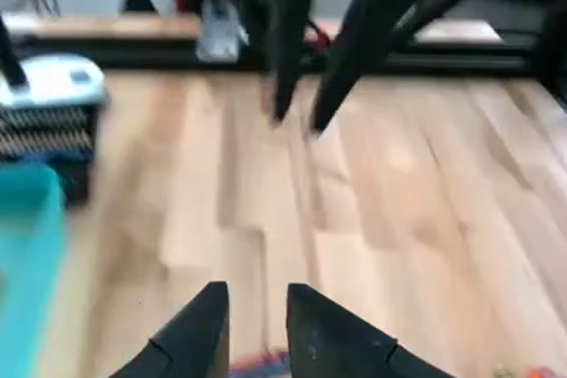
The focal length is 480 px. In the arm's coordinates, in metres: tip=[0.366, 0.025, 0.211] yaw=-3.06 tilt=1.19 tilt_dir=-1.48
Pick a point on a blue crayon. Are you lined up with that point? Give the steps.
Blue crayon: at (251, 368)
Spot straight below the gripper: below the image
Error right in the image ≈ 0.011 m
Error up in the image ≈ 0.109 m
Image right, in the arm's axes = (cos(yaw), sin(yaw)) = (cos(-3.06), sin(-3.06)) = (-0.997, -0.082)
Image up, in the arm's axes = (-sin(yaw), cos(yaw)) = (0.082, -0.997)
Move = error right · image right + error up · image up = 0.011 · (-0.997, -0.082) + 0.109 · (0.082, -0.997) = (-0.002, -0.110) m
Target = tip + move = (0.366, 0.025) + (-0.002, -0.110) = (0.364, -0.085) m
Length of the move = √((-0.002)² + (-0.110)²) = 0.110 m
Lined up (within 0.02 m)? 0.110 ≥ 0.02, so no
